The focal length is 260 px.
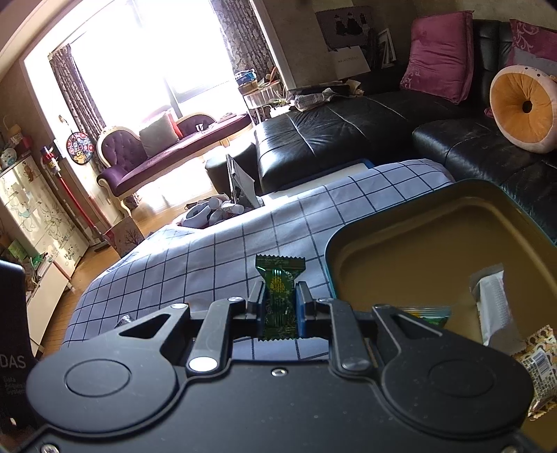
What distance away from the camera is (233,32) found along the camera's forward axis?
190.6 centimetres

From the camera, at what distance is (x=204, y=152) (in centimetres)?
223.4

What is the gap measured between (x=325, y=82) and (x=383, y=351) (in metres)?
2.070

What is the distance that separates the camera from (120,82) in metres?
2.077

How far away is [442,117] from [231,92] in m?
2.127

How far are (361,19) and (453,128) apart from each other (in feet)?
5.184

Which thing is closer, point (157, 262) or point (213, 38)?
point (157, 262)

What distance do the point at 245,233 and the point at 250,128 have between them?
87.38 inches

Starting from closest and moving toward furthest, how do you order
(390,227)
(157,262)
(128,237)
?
1. (390,227)
2. (157,262)
3. (128,237)

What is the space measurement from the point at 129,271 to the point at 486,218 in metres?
0.487

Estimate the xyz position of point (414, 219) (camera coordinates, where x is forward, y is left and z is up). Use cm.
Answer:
(24.2, -13.6, 0.5)

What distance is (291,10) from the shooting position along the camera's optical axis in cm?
142.7

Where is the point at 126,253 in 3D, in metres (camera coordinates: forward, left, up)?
(0.769, 0.526, -0.098)

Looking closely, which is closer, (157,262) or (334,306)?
(334,306)

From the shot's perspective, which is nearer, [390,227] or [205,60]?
[390,227]

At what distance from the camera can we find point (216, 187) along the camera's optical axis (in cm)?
175.7

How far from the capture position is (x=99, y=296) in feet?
1.132

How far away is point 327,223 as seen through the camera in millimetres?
300

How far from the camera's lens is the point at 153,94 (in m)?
2.282

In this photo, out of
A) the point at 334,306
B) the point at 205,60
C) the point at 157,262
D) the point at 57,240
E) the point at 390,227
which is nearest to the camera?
the point at 334,306

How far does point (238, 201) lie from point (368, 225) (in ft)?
1.930

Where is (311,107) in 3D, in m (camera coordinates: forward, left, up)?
(1.594, -0.201, 0.776)

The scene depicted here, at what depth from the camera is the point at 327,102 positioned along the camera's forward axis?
1580 millimetres
